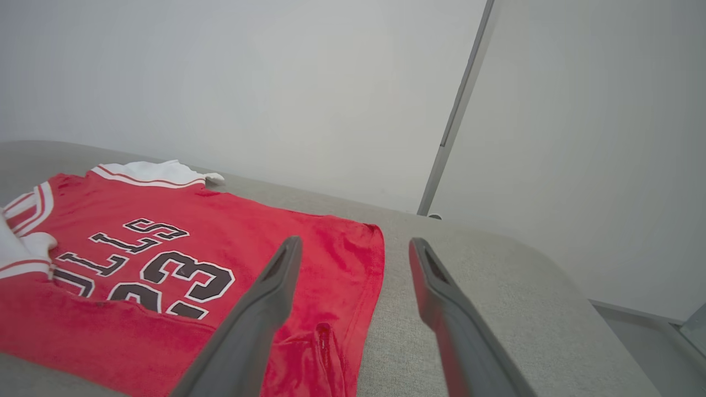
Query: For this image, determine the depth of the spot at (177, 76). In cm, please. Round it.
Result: Approximately 62 cm.
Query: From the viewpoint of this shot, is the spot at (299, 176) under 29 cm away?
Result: nope
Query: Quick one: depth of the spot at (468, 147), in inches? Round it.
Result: Depth: 25 in.
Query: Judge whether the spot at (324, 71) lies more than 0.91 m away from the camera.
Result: nope
